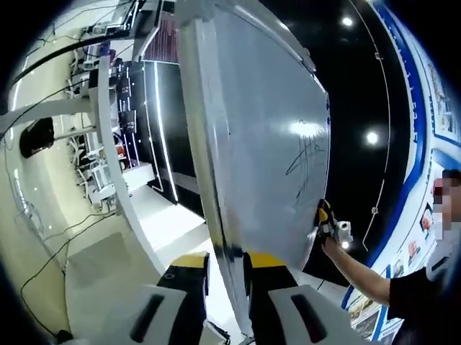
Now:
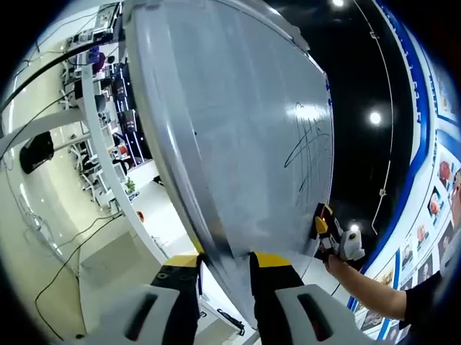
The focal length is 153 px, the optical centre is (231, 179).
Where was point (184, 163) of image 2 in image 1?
[222, 155]
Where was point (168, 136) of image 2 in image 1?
[214, 129]
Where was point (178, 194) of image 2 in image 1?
[214, 182]
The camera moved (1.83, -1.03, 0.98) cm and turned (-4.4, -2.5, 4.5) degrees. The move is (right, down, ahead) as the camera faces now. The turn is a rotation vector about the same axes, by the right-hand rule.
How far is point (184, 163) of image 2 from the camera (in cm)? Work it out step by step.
Match in image 1: (222, 155)
Lens distortion: small
Corrected for the turn = (222, 155) rotated by (4.4, 2.5, -4.5) degrees = (226, 143)
Parallax in x = 226 − 184 = 42 px
Pixels from centre = 226 − 231 = -5 px
Depth = (focal length × move right − pixels from centre × move ahead) ÷ parallax = (153 × 1.83 − (-5) × 0.98) ÷ 42 = (279.99 − (-4.9)) ÷ 42 = 284.89 ÷ 42 = 6.8 cm
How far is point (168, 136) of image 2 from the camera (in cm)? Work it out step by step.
Match in image 1: (214, 129)
Lens distortion: too large to triangulate
Estimated depth ≈ 5.6 cm
